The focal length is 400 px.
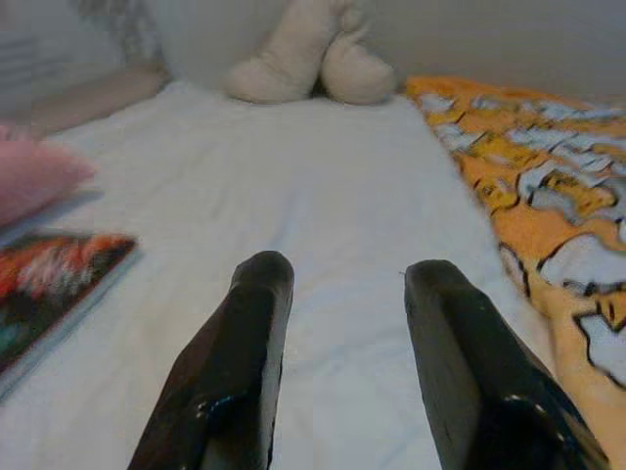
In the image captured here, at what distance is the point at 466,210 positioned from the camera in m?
0.580

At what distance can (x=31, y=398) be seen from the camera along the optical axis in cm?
30.8

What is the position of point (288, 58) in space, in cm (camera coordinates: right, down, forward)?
(-7.4, -48.2, 107.0)

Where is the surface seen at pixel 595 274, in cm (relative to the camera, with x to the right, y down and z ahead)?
(29.9, 3.9, 42.4)

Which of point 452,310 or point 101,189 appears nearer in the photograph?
point 452,310

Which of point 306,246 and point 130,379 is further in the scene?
point 306,246

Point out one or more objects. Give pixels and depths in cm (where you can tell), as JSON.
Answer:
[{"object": "colourful book", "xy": [54, 278], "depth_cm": 40.8}, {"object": "white sheet", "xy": [323, 197], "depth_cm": 61.3}, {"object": "grey wall", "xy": [509, 39]}, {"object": "cream plush toy", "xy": [308, 54], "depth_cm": 106.9}]

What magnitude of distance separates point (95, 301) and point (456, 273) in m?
0.402

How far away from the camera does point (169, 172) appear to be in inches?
26.75

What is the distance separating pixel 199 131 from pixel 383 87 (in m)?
0.508

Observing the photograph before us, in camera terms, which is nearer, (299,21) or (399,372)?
(399,372)

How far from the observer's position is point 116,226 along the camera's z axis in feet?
1.720

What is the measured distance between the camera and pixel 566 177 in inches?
25.08

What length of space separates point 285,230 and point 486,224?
27.3cm

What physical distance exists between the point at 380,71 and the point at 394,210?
2.009 feet

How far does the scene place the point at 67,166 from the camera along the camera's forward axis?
0.525 m

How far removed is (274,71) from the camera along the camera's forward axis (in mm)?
1071

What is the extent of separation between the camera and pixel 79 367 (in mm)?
333
